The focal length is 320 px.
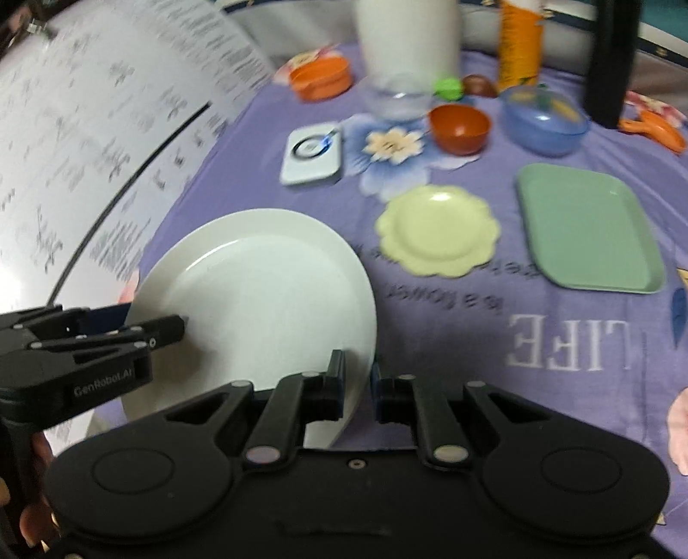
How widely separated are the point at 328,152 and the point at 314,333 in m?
0.22

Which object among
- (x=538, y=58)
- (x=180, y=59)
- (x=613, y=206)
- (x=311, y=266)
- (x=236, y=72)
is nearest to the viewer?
(x=311, y=266)

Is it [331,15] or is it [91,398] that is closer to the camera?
[91,398]

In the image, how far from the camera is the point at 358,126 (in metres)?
0.35

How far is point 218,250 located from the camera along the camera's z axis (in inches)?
8.57

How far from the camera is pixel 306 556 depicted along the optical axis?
0.107 feet

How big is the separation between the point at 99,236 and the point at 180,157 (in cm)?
16.6

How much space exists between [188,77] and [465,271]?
515 millimetres

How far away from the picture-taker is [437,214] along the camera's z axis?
0.27 meters

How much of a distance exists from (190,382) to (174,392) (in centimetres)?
1.3

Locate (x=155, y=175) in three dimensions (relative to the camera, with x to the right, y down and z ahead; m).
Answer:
(-0.280, -0.152, 0.369)

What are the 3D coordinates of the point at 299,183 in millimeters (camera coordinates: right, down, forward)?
(-57, -101, 310)

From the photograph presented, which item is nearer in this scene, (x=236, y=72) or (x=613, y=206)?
(x=613, y=206)

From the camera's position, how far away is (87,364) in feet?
0.34

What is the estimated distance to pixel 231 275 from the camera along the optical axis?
0.21m

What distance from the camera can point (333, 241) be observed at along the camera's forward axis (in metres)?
0.18

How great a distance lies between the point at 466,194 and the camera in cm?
27.6

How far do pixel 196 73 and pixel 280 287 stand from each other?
1.535 ft

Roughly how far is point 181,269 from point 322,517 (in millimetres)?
218

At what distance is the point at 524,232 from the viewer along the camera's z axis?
0.24 metres

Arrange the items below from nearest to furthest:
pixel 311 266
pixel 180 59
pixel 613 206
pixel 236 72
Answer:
pixel 311 266 → pixel 613 206 → pixel 180 59 → pixel 236 72

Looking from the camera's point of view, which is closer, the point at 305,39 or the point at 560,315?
the point at 560,315

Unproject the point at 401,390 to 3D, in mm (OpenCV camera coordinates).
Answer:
(14, 33, 95)
